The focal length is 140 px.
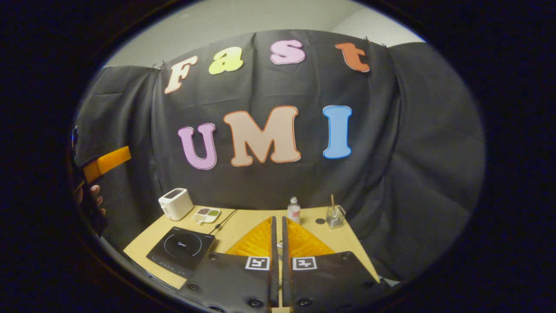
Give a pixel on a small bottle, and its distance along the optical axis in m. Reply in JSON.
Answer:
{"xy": [294, 210], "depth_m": 0.615}

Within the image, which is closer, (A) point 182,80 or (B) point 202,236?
(B) point 202,236

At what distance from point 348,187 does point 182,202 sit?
1037 mm

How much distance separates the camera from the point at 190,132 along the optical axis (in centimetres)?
68.5

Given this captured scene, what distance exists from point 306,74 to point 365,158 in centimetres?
61.3

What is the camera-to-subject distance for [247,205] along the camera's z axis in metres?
0.826

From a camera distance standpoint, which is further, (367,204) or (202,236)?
(367,204)

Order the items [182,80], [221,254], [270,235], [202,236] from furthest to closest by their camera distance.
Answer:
[182,80]
[202,236]
[270,235]
[221,254]

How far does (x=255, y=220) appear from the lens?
0.717 meters

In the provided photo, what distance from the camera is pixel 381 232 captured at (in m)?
0.664

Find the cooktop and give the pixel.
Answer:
(181, 250)

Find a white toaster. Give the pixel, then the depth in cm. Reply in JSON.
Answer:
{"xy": [176, 203], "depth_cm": 64.0}

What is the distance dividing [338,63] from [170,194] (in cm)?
137.2

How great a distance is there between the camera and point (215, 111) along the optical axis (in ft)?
2.154

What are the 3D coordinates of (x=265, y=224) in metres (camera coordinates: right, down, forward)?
(-0.013, 0.070, 0.121)

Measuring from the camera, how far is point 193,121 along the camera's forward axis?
2.202 ft

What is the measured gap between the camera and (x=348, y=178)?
2.378ft

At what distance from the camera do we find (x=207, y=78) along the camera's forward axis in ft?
1.964

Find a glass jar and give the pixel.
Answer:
(335, 216)

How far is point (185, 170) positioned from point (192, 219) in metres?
0.366

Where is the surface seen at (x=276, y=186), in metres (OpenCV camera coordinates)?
(-0.014, 0.172, 0.774)
